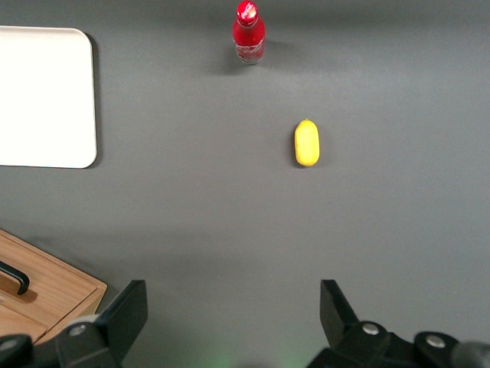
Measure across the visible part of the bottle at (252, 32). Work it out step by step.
True size ≈ 5.2 cm
Edge pixels: (232, 32), (265, 32)
Apparent size = 265 − 232 = 33 px
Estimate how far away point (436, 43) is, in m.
0.55
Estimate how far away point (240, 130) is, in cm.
58.3
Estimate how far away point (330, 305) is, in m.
0.12
